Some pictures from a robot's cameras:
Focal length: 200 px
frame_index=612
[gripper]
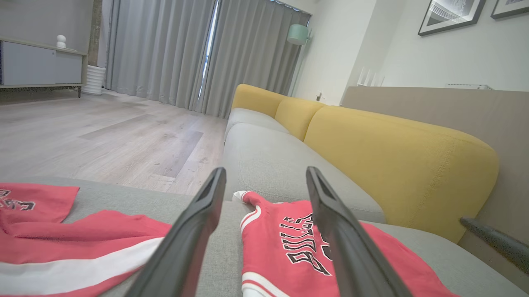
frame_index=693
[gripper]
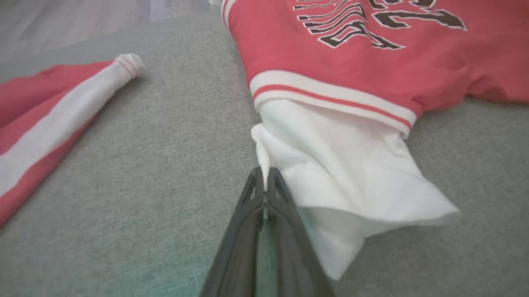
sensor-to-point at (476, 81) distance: 4.7 inches
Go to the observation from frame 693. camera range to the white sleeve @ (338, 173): 3.5 inches
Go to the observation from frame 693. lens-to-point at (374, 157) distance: 3.8 inches
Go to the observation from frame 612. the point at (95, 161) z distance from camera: 42.5 inches
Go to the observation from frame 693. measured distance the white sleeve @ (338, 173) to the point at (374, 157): 0.9 inches
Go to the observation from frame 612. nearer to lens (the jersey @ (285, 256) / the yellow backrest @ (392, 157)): the jersey
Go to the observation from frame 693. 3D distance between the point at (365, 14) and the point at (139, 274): 9.3 inches
